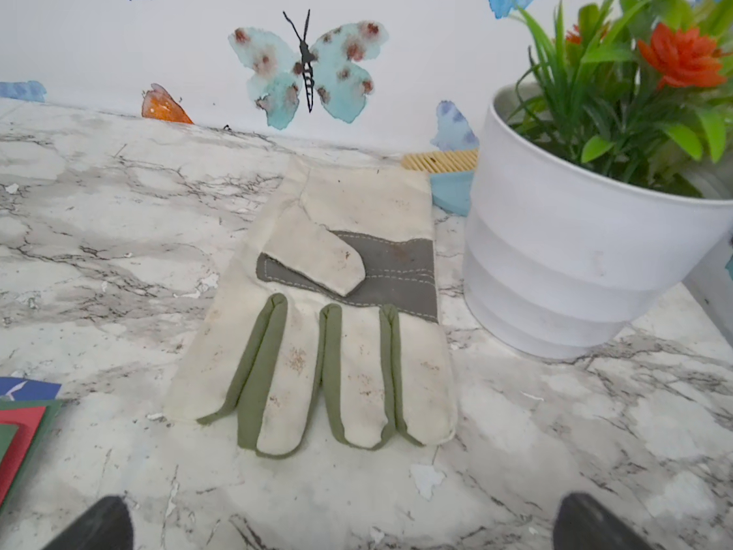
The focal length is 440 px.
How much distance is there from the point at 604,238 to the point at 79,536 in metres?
0.214

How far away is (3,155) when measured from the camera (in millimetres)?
338

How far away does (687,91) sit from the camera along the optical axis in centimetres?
19.0

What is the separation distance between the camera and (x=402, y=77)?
0.433 m

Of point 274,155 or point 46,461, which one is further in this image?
point 274,155

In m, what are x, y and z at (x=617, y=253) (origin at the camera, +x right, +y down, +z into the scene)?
(0.113, -0.009, 0.210)

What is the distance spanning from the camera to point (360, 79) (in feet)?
1.426

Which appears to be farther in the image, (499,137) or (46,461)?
(499,137)

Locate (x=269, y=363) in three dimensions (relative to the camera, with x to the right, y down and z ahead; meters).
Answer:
(-0.052, 0.043, 0.226)

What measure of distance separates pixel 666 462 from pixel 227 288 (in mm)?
251

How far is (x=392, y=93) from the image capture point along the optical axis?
1.451ft

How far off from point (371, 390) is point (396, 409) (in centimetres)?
1.5

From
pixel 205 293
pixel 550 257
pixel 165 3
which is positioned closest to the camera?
pixel 550 257

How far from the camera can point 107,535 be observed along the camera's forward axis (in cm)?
8.3

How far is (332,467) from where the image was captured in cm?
20.1

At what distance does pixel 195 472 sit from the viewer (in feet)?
0.616

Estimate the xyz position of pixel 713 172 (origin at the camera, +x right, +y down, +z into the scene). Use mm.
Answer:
(157, -44, 213)

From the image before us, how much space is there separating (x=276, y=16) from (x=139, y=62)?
0.148m

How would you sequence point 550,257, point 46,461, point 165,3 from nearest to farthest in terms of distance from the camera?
1. point 46,461
2. point 550,257
3. point 165,3

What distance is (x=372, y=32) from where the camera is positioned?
410 millimetres

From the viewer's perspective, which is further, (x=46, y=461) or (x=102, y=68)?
(x=102, y=68)

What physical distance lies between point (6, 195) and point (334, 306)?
0.259 metres

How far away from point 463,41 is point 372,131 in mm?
115
